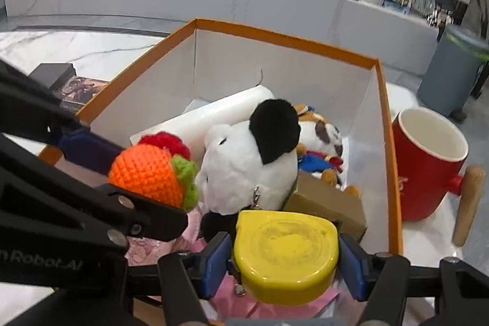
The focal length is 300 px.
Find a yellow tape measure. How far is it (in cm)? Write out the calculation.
Pixel: (285, 255)
Edge pixels: (232, 255), (337, 262)
Apparent size = sqrt((337 - 232)**2 + (262 - 255)**2) = 105 px
Real size ~ 4.0 cm
Distance = focal length * real size / apparent size = 300 * 4.0 / 105 = 11.4 cm
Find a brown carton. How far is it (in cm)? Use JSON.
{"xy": [327, 206], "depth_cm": 19.7}
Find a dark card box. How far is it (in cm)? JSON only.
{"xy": [54, 73], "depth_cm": 32.2}
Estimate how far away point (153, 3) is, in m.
1.447
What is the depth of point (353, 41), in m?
1.448
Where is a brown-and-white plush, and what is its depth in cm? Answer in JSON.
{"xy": [319, 132], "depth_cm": 28.1}
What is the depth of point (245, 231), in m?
0.117
